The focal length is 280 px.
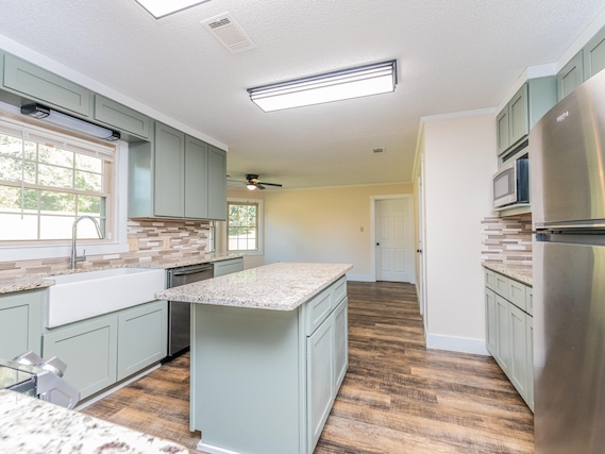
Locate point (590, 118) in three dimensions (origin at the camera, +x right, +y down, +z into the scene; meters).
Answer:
(0.95, -0.36, 0.91)

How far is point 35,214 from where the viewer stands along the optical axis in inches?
86.0

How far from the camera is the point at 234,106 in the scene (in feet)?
8.77

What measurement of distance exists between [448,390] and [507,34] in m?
2.43

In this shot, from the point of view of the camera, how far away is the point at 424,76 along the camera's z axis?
7.01 ft

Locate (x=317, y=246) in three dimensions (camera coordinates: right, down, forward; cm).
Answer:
(37, 47, 695)

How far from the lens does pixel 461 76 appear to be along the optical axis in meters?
2.14

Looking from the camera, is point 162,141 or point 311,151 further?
point 311,151

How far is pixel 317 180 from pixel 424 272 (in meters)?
3.53

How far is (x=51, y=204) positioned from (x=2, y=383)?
7.58ft

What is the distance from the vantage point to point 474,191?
2753 millimetres

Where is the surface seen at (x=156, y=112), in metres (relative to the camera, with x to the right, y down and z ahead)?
(-1.43, -1.13, 2.79)

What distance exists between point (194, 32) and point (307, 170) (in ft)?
11.9

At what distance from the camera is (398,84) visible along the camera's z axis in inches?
89.0

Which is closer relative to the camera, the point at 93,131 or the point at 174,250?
the point at 93,131

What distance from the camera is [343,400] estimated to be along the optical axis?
1.98 metres

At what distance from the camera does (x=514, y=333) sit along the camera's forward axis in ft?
6.41

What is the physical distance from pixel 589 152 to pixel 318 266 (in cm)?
186

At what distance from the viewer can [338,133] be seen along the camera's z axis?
3.33 meters

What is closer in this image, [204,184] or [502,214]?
[502,214]

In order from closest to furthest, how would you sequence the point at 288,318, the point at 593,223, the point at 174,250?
the point at 593,223
the point at 288,318
the point at 174,250

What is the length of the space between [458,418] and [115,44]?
10.6 feet

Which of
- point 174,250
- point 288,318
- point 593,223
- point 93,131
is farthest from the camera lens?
point 174,250
